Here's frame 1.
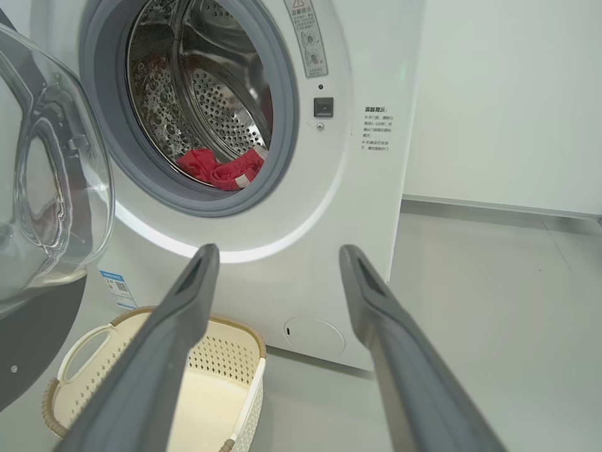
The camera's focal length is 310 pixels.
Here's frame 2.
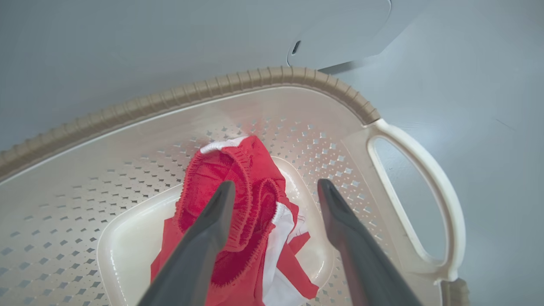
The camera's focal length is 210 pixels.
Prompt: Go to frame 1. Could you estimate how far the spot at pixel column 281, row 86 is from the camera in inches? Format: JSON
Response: {"value_in": 13.2}

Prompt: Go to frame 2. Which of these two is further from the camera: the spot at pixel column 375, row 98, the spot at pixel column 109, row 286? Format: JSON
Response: {"value": "spot at pixel column 375, row 98"}

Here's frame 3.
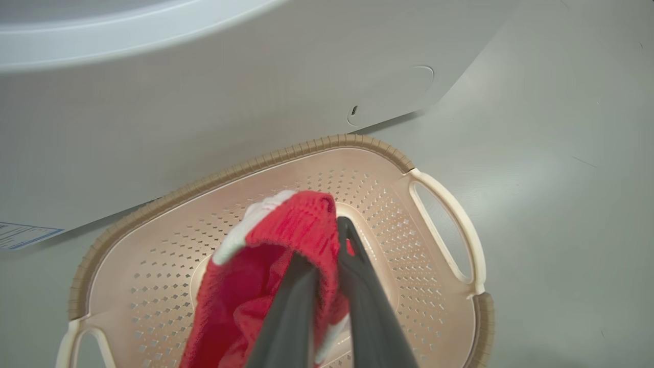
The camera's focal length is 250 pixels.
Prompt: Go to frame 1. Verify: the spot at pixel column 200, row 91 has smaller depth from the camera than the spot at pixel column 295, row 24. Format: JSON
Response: {"value": false}

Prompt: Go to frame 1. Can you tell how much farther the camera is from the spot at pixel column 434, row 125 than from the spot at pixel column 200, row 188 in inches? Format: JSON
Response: {"value_in": 13.8}

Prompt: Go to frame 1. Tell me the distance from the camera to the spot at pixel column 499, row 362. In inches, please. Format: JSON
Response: {"value_in": 21.7}

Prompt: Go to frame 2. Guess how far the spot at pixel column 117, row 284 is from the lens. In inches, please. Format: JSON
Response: {"value_in": 7.5}

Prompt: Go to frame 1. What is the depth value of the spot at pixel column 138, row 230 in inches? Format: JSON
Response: {"value_in": 19.2}

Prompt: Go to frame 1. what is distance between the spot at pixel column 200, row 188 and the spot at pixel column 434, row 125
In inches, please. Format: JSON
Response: {"value_in": 25.5}

